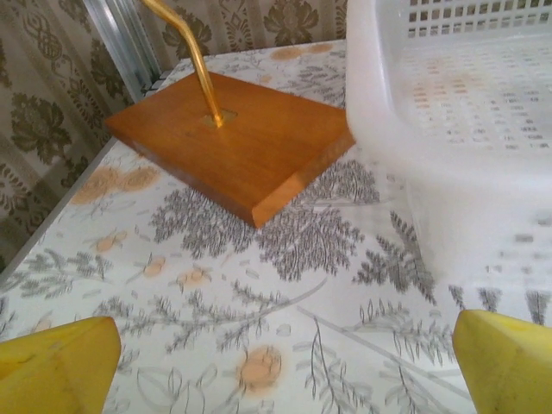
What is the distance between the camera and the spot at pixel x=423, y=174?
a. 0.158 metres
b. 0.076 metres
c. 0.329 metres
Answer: b
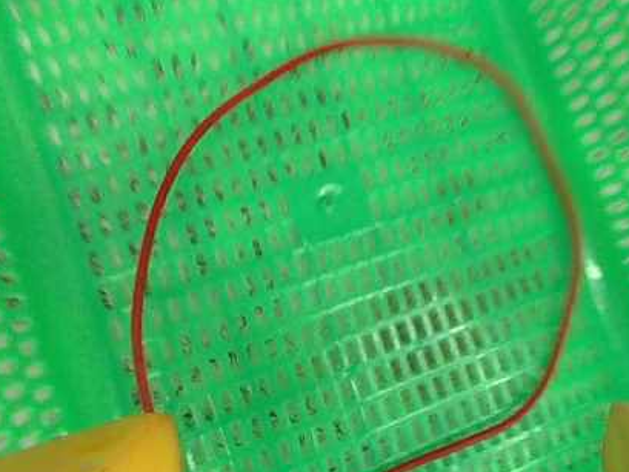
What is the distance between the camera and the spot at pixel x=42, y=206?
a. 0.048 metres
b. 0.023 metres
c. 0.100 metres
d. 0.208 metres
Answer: d
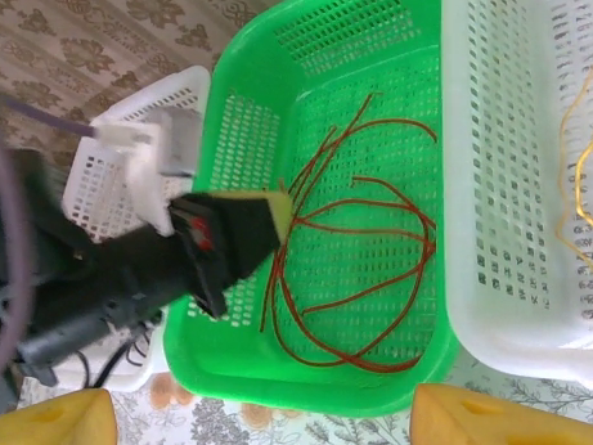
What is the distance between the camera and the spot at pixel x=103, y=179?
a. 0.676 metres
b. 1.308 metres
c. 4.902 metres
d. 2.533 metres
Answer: a
